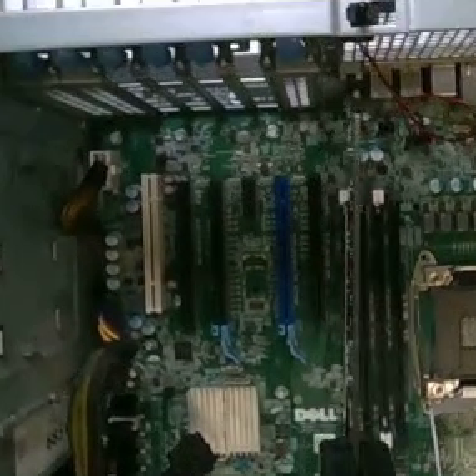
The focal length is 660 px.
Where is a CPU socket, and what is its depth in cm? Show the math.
Position in the image: (471, 312)
Edge pixels: (471, 266), (474, 397)
Apparent span = √((474 − 471)² + (397 − 266)²) = 131 px
Actual span ≈ 8.2 cm
Distance from the camera = focal length × actual span ÷ apparent span = 660 × 8.2 ÷ 131 = 41.3 cm
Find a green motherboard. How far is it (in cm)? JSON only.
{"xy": [272, 237], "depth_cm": 41.8}
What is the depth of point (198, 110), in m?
0.42
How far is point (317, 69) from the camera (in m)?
0.31
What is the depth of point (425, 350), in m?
0.41
